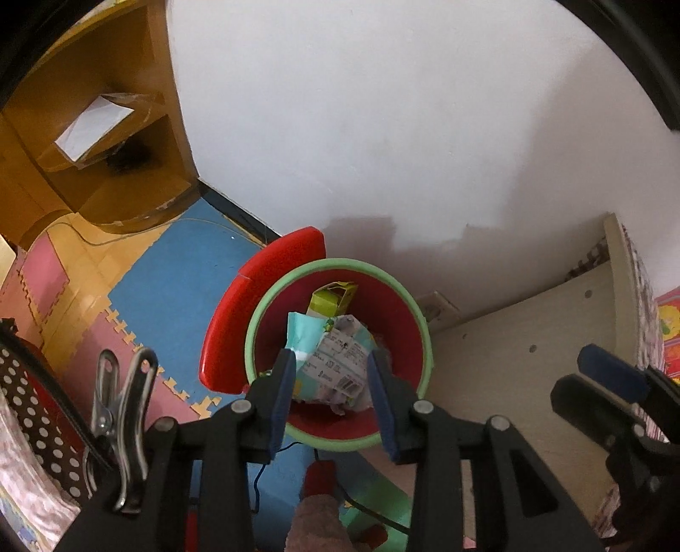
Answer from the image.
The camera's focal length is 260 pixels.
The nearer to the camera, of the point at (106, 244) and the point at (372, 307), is the point at (372, 307).
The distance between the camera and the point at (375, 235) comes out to 51.0 cm.
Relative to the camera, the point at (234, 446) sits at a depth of 6.0 cm.
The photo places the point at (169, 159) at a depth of 68.5 cm.
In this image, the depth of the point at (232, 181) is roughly 65.6 cm.
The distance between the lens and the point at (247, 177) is 60.1 cm.
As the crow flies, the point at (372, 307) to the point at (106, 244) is 104.0 cm.
